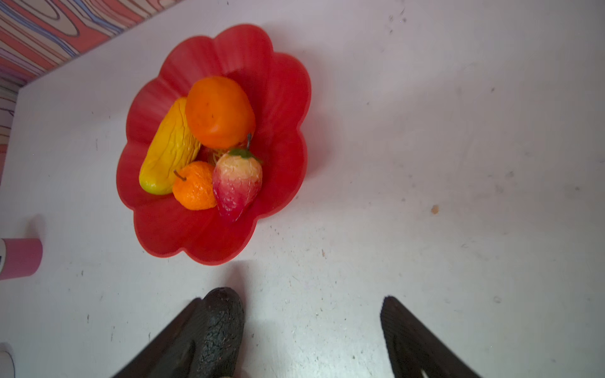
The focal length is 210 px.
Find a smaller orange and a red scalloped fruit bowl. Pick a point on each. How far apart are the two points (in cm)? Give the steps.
Smaller orange: at (192, 188), depth ≈ 24.0 cm
Red scalloped fruit bowl: at (238, 55), depth ≈ 25.9 cm
Offset across the image ≈ 15.9 cm
Depth offset = 25.9 − 24.0 = 1.9 cm
Total distance = √(offset across the image² + depth offset²) = √(15.9² + 1.9²) = 16.0 cm
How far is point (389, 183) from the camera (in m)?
0.211
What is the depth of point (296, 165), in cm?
20.1
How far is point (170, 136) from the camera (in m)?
0.256
